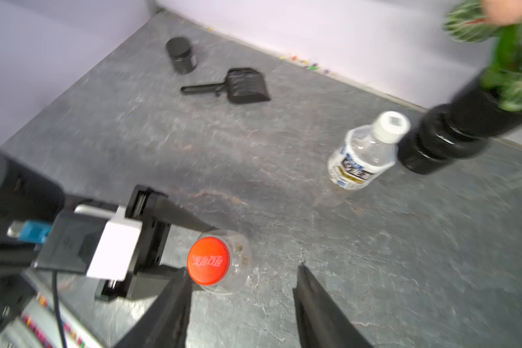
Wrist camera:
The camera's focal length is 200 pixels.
Out of the red cap seen at (209, 257) and the white cap seen at (391, 124), which is closer to the end effector?
a. the white cap b. the red cap
b

Does the shorter bottle seen at (366, 154) appear on the left or right relative to the tool tip?
a. right b. left
a

Would the hand remain short of the shorter bottle seen at (366, 154) following a 0.3 metres forward move along its axis?
a. No b. Yes
a

